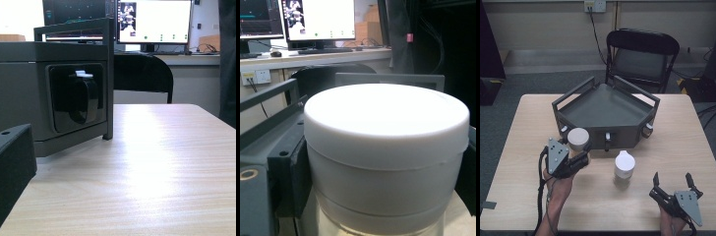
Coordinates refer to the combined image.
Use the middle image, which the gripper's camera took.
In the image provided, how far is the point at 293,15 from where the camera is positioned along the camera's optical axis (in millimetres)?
1667

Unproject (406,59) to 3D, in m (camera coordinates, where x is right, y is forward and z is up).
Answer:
(0.352, 1.544, 0.423)

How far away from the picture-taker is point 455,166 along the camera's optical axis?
2.82 inches

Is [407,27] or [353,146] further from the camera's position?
[407,27]

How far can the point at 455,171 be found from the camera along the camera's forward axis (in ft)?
0.241

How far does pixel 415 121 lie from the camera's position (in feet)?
0.219

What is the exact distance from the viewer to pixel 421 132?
60 mm

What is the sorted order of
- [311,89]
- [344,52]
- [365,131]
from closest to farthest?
[365,131] → [311,89] → [344,52]

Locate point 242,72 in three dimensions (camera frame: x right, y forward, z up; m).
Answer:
(-0.736, 1.356, 0.292)

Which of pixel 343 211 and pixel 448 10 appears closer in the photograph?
pixel 343 211

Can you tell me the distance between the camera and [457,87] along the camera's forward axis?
1517 mm

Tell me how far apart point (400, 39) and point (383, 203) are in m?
1.607

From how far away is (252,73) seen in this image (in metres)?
1.389

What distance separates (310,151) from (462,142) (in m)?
0.051

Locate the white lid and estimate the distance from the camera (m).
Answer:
(384, 115), 0.071 m

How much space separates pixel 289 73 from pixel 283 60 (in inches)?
3.81

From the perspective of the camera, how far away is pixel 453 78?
4.998 ft
